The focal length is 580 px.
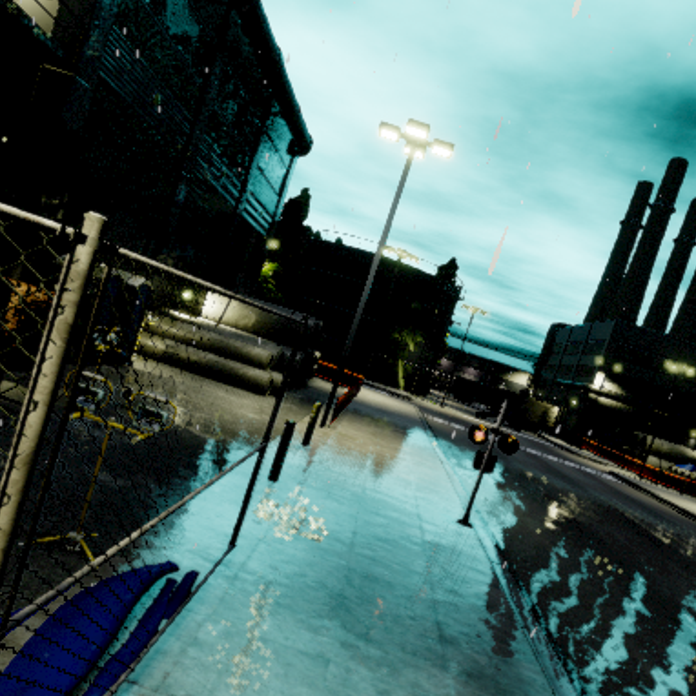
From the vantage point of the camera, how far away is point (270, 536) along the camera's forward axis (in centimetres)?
812

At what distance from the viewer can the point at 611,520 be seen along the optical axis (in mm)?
21343

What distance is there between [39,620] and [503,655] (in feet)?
16.6

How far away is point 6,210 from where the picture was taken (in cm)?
190

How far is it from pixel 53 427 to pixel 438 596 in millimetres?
7337

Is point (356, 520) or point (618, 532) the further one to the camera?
point (618, 532)

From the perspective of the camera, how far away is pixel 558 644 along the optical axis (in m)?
8.19

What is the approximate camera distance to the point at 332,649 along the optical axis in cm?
562

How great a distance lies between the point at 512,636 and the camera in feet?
23.9

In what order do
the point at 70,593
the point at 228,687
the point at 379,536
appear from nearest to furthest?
the point at 228,687 < the point at 70,593 < the point at 379,536

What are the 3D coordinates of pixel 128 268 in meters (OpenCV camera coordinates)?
(-8.31, -2.85, 22.58)

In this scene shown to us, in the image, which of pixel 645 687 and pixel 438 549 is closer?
pixel 645 687

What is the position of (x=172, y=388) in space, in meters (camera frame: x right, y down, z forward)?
(-5.48, 1.40, 18.28)

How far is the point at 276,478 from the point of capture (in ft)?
36.0

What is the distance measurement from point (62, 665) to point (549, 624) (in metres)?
7.48

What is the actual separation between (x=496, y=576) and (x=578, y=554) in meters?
5.82

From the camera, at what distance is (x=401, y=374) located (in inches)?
2302

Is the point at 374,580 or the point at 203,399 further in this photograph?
the point at 203,399

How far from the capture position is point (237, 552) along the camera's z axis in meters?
7.22

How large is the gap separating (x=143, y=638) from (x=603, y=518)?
2034 centimetres

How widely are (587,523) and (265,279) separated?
153 ft

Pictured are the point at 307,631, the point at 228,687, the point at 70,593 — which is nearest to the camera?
the point at 228,687

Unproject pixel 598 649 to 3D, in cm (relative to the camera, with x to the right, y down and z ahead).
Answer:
(381, 463, 846)
